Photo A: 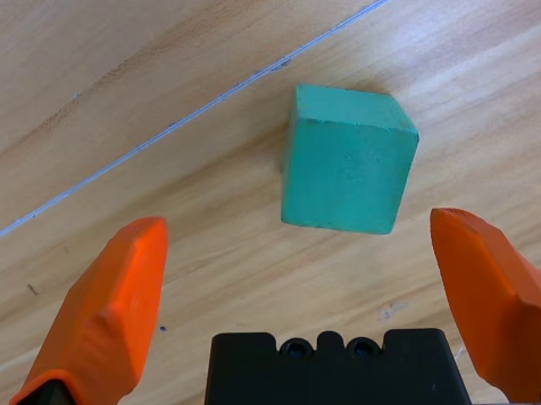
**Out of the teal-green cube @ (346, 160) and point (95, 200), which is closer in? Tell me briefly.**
The teal-green cube @ (346, 160).

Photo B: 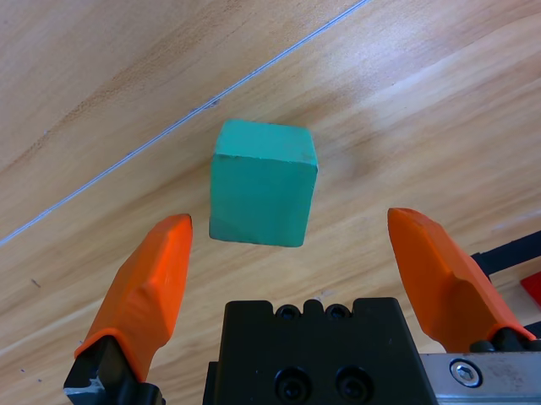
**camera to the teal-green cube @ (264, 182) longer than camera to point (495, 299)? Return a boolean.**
True

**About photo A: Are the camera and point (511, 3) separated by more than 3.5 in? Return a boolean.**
True

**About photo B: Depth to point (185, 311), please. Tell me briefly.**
Roughly 9.0 in from the viewpoint.

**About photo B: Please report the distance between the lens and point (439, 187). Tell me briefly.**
Depth: 6.8 in.

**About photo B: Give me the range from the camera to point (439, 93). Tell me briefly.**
Estimated at 5.8 in.

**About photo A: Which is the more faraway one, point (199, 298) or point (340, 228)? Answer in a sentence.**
Point (199, 298) is more distant.

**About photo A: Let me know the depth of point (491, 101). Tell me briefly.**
About 7.0 in from the camera.

